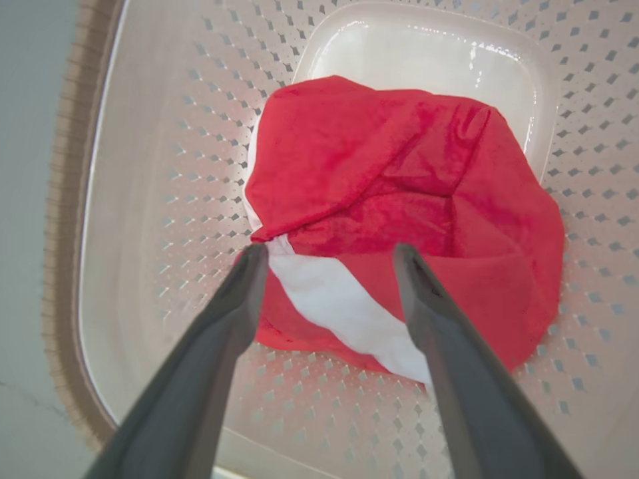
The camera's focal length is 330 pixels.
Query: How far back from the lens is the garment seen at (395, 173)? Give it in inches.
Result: 8.0 inches
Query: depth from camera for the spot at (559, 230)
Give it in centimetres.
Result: 15.9 centimetres
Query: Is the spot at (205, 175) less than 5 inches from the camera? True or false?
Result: False
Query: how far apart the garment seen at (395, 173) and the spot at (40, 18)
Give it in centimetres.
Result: 37.8 centimetres
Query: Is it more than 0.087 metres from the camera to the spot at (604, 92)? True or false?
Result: True
